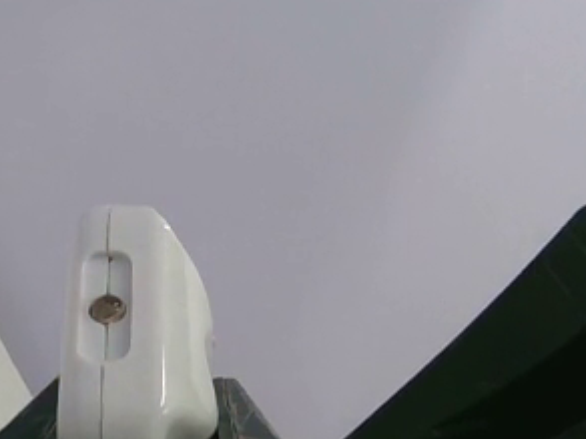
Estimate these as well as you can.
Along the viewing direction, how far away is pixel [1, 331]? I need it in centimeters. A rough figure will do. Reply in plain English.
Pixel [1, 331] appears at a camera distance of 84 centimeters.

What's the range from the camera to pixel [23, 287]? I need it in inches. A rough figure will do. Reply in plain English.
Relative to the camera, pixel [23, 287] sits at a depth of 33 inches.

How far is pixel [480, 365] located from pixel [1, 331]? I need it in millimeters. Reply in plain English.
The 3D distance between pixel [480, 365] and pixel [1, 331] comes to 757 millimeters.

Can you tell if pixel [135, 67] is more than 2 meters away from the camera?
no

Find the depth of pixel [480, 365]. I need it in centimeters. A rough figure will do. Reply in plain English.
From the lens, pixel [480, 365] is about 18 centimeters away.

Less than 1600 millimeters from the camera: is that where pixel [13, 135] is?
yes

